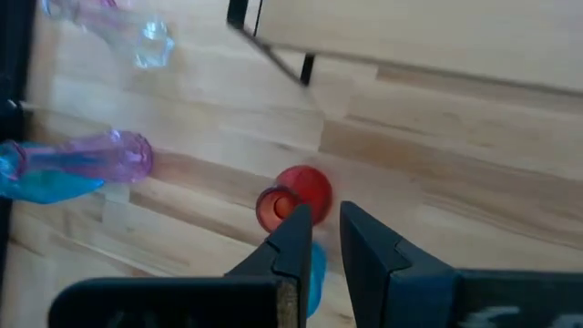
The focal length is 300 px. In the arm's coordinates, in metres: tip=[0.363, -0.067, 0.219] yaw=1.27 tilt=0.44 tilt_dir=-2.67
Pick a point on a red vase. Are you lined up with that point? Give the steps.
Red vase: at (306, 185)
Going straight down, the gripper lands at: (374, 172)
Error right in the picture ≈ -0.062 m
Error up in the picture ≈ -0.011 m
Picture right, in the arm's axes = (cos(yaw), sin(yaw)) = (cos(1.27), sin(1.27)) = (0.296, 0.955)
Picture up, in the arm's axes = (-sin(yaw), cos(yaw)) = (-0.955, 0.296)
Move = error right · picture right + error up · picture up = -0.062 · (0.296, 0.955) + (-0.011) · (-0.955, 0.296) = (-0.008, -0.062) m
New position = tip + move = (0.363, -0.067) + (-0.008, -0.062) = (0.355, -0.129) m
Length of the move = √((-0.008)² + (-0.062)²) = 0.063 m
Lined up (within 0.02 m)? 0.063 ≥ 0.02, so no
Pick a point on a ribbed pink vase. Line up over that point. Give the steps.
Ribbed pink vase: at (107, 156)
Going straight down, the gripper lands at: (374, 172)
Error right in the picture ≈ -0.306 m
Error up in the picture ≈ 0.018 m
Picture right, in the arm's axes = (cos(yaw), sin(yaw)) = (cos(1.27), sin(1.27)) = (0.296, 0.955)
Picture up, in the arm's axes = (-sin(yaw), cos(yaw)) = (-0.955, 0.296)
Move = error right · picture right + error up · picture up = -0.306 · (0.296, 0.955) + 0.018 · (-0.955, 0.296) = (-0.108, -0.287) m
New position = tip + move = (0.363, -0.067) + (-0.108, -0.287) = (0.255, -0.354) m
Length of the move = √((-0.108)² + (-0.287)²) = 0.307 m
Lined up already (within 0.02 m)? 0.307 ≥ 0.02, so no
